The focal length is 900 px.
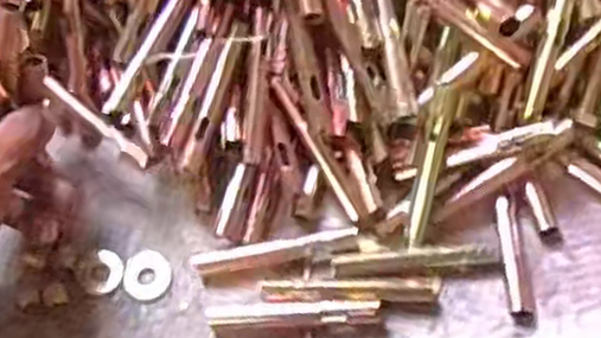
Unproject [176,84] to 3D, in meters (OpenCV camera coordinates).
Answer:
(-0.066, -0.045, 0.476)

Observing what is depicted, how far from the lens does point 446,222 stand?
18.40 inches

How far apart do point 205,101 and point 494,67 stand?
15.1 cm

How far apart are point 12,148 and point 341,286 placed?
170 millimetres

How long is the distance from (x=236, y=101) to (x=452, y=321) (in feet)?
0.522

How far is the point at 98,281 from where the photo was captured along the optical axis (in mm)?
475

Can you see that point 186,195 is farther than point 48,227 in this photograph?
Yes

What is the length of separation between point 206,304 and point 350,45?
5.95 inches

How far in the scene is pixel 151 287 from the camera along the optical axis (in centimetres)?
47.0

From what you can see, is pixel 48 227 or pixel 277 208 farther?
pixel 277 208

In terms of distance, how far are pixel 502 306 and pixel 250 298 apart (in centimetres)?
12.5

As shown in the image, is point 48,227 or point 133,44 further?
point 133,44

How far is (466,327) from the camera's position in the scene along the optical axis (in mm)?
443

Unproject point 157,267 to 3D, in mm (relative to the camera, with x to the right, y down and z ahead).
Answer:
(-76, 52, 475)

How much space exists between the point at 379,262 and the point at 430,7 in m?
0.130

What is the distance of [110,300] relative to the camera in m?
0.467

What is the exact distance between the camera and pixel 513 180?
466mm

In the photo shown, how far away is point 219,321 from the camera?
453mm

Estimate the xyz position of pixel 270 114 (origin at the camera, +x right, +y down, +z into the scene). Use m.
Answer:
(-0.015, -0.028, 0.468)

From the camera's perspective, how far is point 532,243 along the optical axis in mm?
461

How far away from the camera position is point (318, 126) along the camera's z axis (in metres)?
0.461
